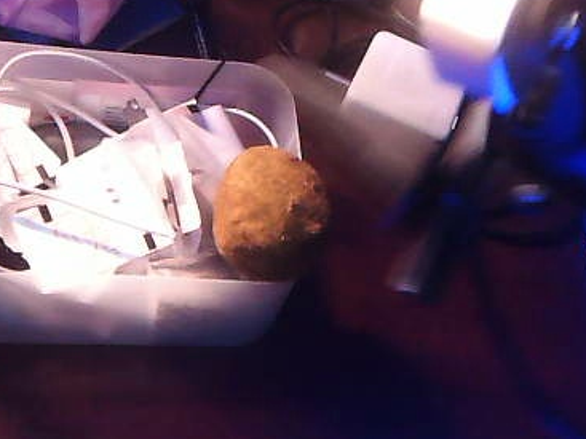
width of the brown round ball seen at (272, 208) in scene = 5 cm
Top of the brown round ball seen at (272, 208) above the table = 12 cm
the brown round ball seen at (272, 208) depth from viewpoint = 35 cm
